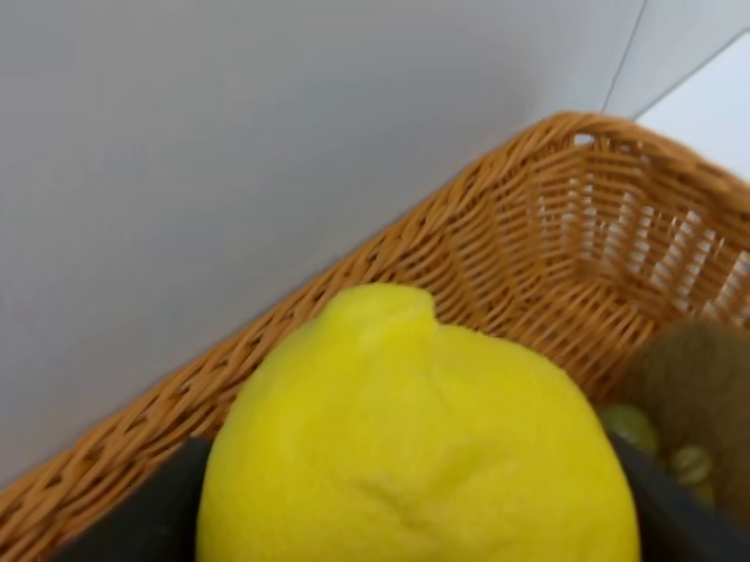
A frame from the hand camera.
<question>How far ahead of the fingertips is the orange basket at pixel (515, 234), measured along the gripper's pointing direction? Round it.</question>
<answer>15 cm</answer>
<question>hmm, the orange basket at pixel (515, 234)... left of my hand or right?</question>
<answer>right</answer>
<question>How far from the tips of my gripper is the gripped yellow lemon at pixel (417, 467)? Round it.</question>
<answer>5 cm</answer>
